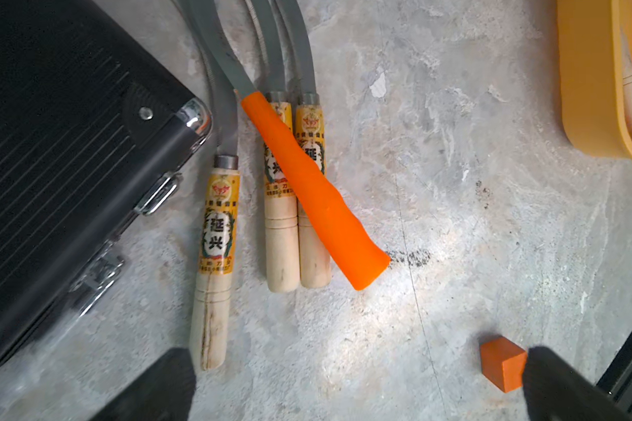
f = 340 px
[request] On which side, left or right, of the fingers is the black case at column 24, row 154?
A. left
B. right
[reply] A. left
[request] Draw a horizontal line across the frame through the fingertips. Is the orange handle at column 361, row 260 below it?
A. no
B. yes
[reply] A. no
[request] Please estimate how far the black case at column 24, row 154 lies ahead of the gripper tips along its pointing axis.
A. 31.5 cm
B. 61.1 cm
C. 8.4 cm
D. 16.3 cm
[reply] C. 8.4 cm
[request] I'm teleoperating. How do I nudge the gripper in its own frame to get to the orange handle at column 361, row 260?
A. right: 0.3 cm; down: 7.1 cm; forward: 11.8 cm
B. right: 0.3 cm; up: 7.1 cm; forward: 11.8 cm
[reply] A. right: 0.3 cm; down: 7.1 cm; forward: 11.8 cm
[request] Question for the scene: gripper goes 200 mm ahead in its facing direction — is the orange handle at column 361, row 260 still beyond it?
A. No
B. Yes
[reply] A. No
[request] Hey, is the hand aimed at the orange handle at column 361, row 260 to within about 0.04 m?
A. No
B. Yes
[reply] A. No
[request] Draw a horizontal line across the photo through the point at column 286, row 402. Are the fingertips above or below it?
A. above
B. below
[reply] A. above
